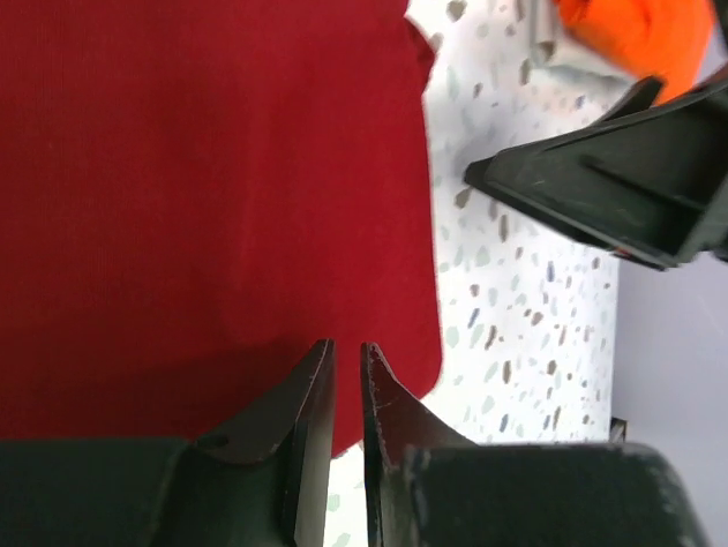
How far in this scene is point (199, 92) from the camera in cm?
13.9

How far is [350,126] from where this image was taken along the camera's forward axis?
0.589ft

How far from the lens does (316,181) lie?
17.5 cm

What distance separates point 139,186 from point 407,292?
126 millimetres

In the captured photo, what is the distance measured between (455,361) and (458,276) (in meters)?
0.06

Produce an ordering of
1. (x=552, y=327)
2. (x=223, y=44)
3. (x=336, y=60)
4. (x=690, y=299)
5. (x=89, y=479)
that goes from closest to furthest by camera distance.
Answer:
1. (x=89, y=479)
2. (x=223, y=44)
3. (x=336, y=60)
4. (x=552, y=327)
5. (x=690, y=299)

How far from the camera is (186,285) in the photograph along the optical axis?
14.9cm

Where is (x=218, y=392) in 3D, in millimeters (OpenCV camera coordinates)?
(-51, 42, 158)

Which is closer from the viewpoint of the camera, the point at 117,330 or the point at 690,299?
the point at 117,330

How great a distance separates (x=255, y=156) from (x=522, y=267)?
261mm

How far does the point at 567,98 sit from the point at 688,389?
44.8cm

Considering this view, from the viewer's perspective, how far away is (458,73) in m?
0.26

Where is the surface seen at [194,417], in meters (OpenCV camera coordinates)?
(-0.057, 0.049, 0.152)

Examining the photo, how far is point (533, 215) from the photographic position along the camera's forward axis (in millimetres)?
263

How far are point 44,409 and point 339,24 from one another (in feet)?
0.54

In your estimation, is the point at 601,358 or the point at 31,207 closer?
the point at 31,207

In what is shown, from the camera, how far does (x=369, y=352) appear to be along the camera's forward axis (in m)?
0.13

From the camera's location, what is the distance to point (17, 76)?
11.2cm

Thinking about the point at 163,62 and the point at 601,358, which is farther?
the point at 601,358

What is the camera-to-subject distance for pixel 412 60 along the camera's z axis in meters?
0.20

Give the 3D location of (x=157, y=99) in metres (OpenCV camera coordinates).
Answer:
(-0.061, -0.051, 0.132)

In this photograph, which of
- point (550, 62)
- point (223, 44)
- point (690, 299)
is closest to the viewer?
point (223, 44)

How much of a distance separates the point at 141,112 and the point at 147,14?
0.03 meters
